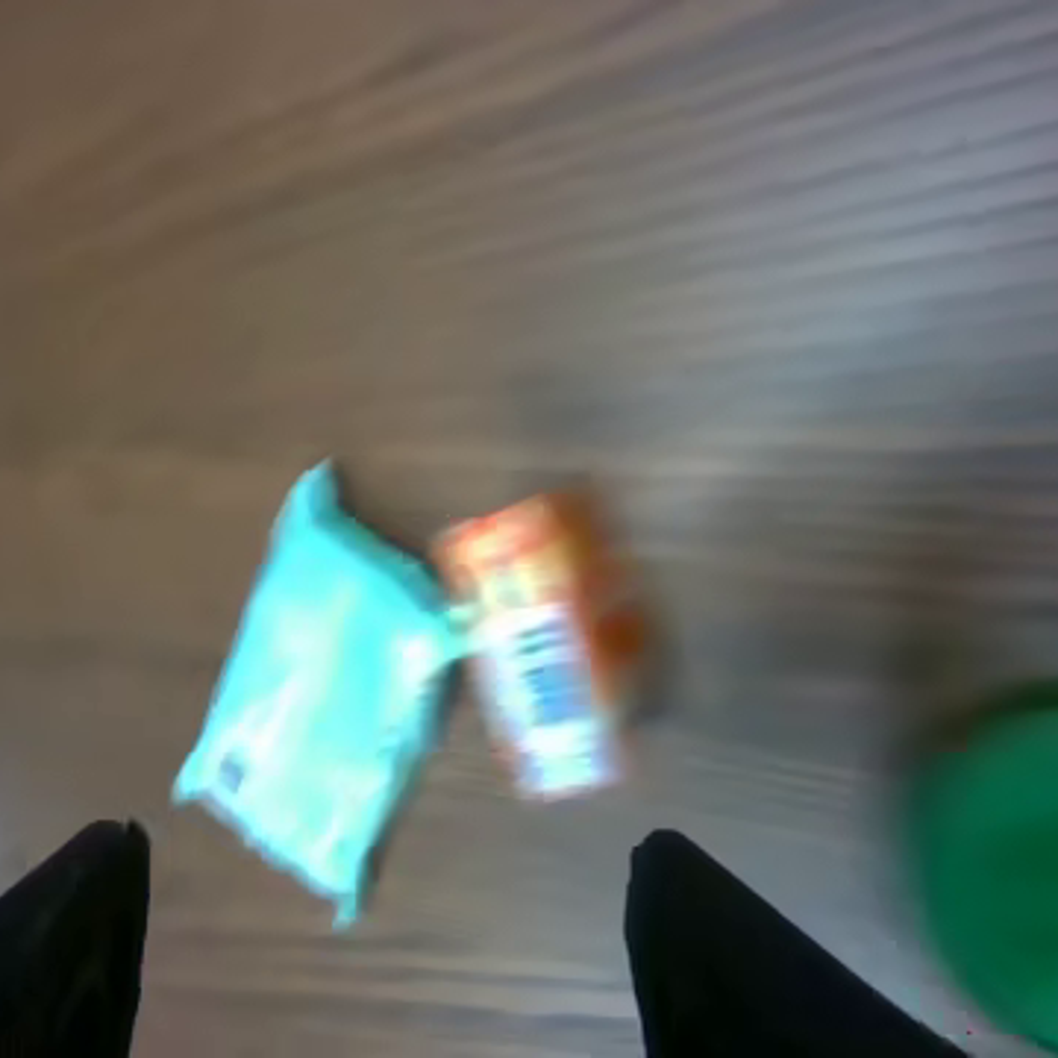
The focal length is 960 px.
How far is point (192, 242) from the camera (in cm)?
32.9
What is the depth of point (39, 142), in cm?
35.4
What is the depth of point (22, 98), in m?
0.356
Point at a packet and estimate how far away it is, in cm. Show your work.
Position in the image: (301, 765)
Edges: (234, 655), (434, 732)
Apparent span = sqrt((434 - 234)^2 + (732 - 655)^2) = 214 px
True span: about 6.8 cm
Distance from the camera = focal length * true span / apparent span = 960 * 6.8 / 214 = 30.5 cm
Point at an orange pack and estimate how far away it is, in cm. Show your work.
Position in the image: (530, 562)
Edges: (513, 506), (601, 786)
Apparent span = sqrt((601 - 513)^2 + (786 - 506)^2) = 294 px
True span: about 7.2 cm
Distance from the camera = focal length * true span / apparent span = 960 * 7.2 / 294 = 23.5 cm
